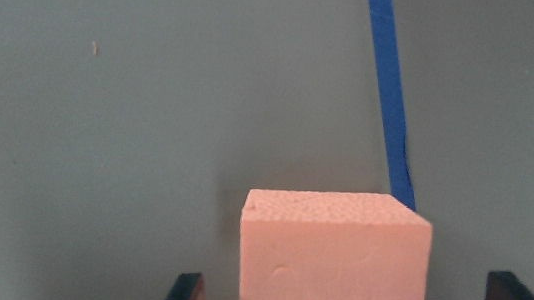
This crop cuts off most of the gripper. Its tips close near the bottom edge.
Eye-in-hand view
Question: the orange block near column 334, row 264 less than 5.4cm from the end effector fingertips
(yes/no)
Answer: yes

